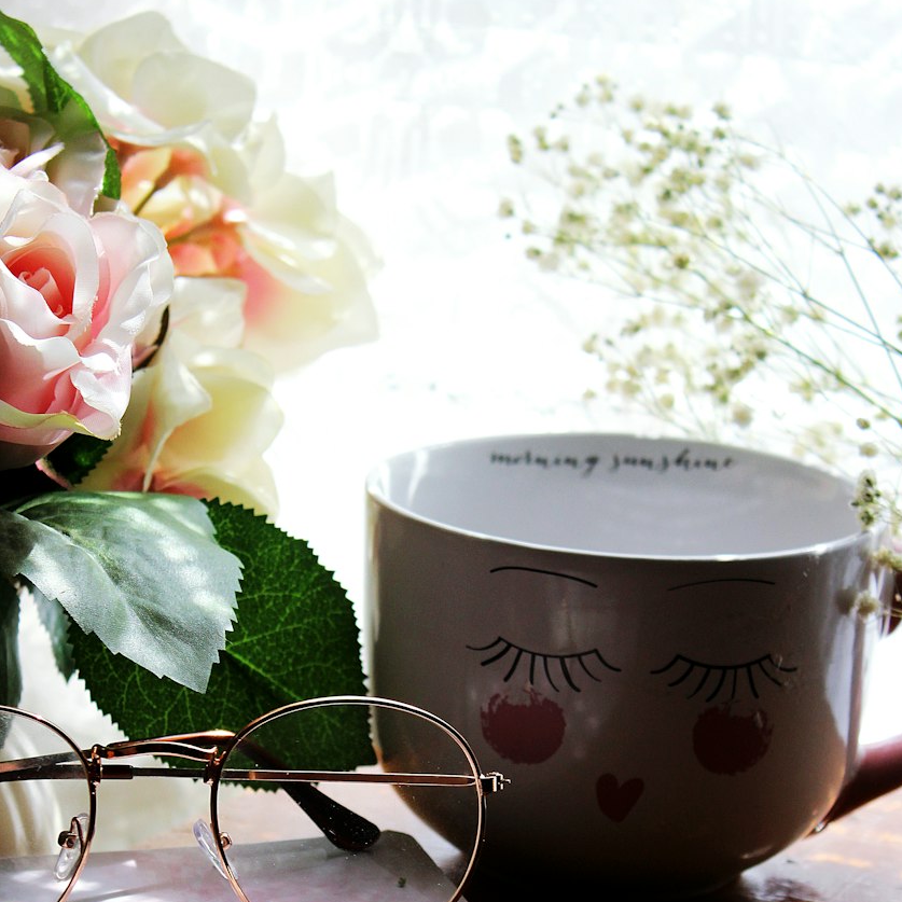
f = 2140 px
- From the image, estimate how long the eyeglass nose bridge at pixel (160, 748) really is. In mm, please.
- 27 millimetres
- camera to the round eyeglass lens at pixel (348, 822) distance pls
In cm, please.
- 42.2 centimetres
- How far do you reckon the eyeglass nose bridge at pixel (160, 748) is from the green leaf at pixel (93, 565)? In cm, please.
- 4.3 centimetres
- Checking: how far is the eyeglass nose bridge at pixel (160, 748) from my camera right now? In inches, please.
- 15.9 inches
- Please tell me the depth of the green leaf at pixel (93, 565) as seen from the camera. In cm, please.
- 38.1 centimetres
